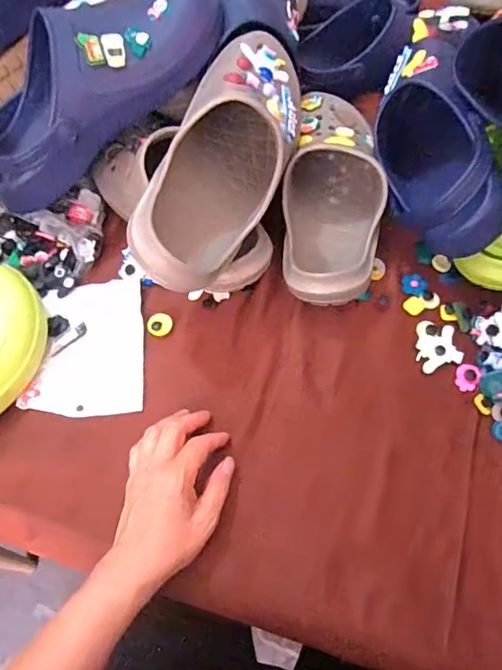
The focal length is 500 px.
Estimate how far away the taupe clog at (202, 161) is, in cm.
46.5
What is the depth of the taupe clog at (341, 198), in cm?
53.5
